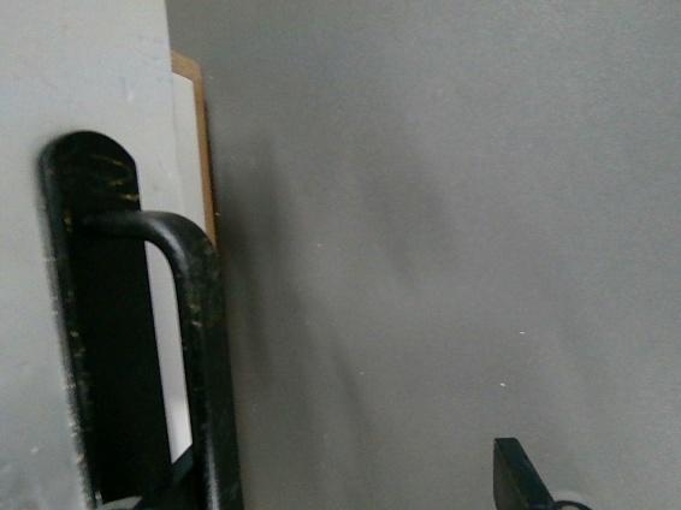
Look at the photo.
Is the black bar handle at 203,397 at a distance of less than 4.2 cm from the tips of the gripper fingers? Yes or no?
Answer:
No.
